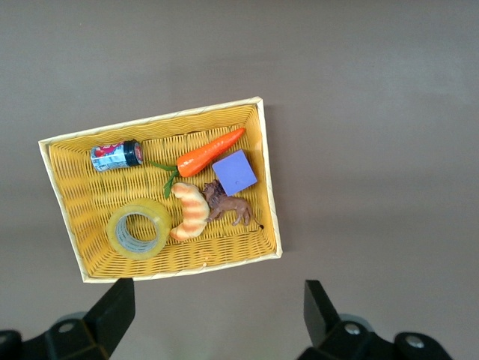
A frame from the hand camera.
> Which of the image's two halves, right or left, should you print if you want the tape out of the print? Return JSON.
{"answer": "right"}
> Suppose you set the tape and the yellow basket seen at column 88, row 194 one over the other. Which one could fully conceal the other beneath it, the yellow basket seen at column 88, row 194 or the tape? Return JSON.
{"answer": "the yellow basket"}
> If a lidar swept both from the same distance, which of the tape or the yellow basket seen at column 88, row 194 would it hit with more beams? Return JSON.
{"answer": "the yellow basket"}
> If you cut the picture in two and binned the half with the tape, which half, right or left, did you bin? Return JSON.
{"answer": "left"}
